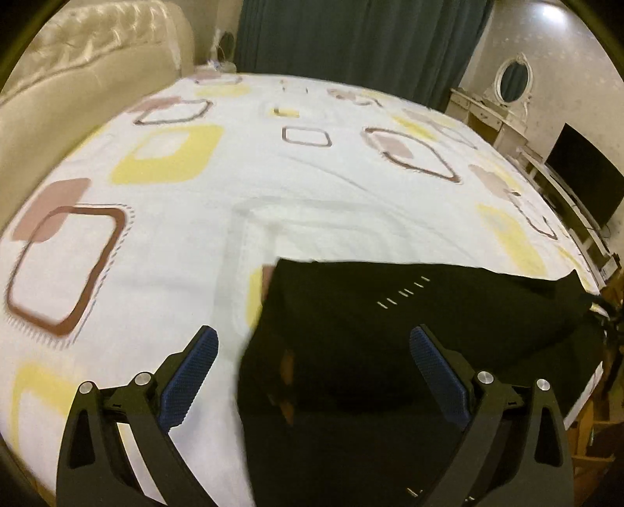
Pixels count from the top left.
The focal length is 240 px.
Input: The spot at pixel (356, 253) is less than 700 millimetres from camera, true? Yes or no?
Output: Yes
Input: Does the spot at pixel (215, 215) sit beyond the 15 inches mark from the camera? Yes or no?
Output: No
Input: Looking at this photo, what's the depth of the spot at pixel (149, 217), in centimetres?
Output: 26.6 centimetres from the camera.
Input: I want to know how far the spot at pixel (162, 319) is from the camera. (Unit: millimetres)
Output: 190 millimetres, roughly.
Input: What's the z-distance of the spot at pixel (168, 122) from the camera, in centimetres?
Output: Close to 47.5 centimetres.
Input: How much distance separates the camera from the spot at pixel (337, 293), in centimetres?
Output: That's 22.8 centimetres.
